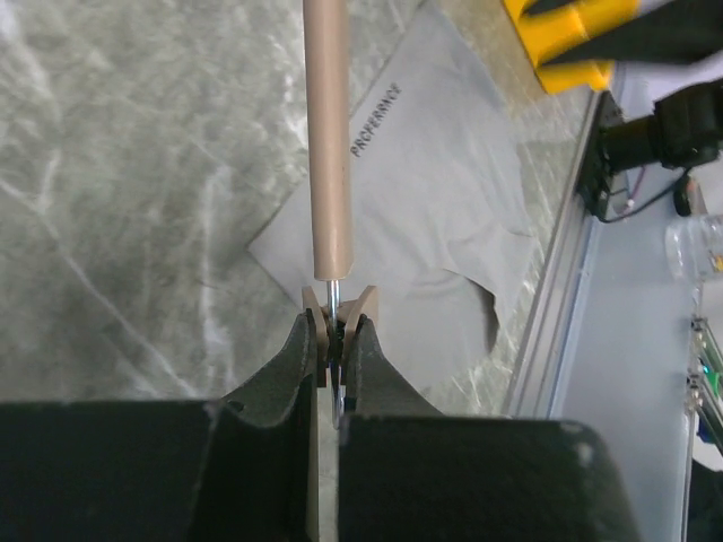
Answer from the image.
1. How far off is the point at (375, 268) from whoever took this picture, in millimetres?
305 millimetres
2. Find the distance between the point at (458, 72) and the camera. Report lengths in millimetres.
395 millimetres
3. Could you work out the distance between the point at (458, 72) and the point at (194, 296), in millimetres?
309 millimetres
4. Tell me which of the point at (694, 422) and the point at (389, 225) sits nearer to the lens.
the point at (389, 225)
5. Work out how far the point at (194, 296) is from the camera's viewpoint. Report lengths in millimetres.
223 millimetres
